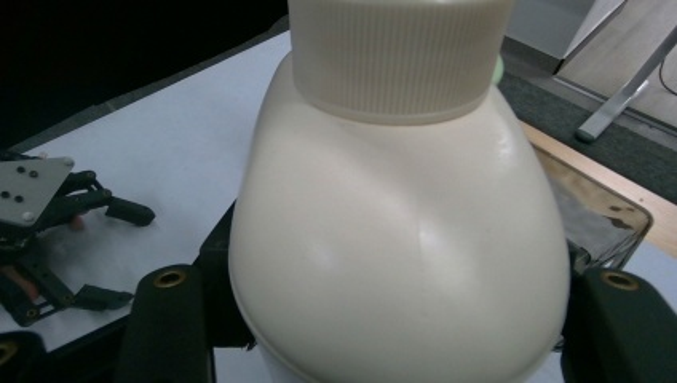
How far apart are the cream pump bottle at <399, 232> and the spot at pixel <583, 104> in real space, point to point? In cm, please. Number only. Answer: 171
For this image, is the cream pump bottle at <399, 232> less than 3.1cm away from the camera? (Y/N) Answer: N
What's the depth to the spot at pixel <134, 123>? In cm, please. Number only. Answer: 44
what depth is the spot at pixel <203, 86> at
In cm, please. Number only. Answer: 48
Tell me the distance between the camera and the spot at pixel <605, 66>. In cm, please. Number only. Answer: 155
